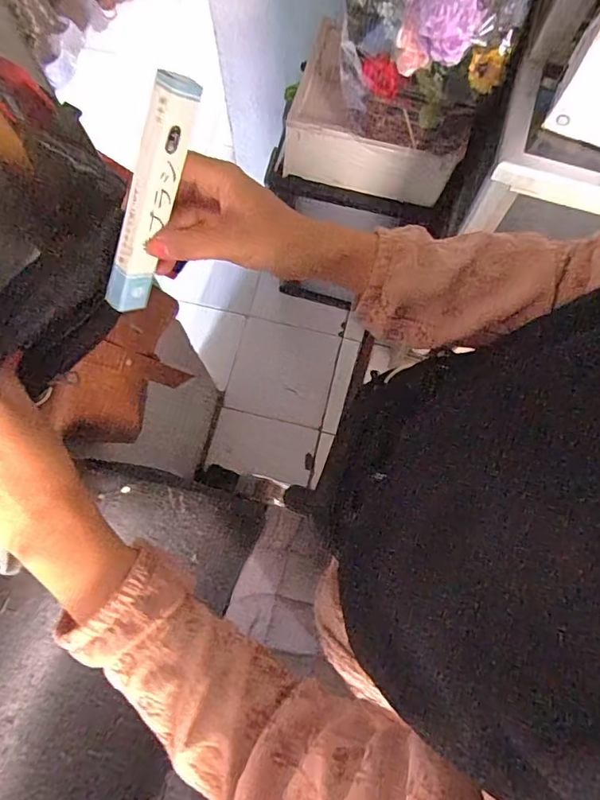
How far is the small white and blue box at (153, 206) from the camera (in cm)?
32.8
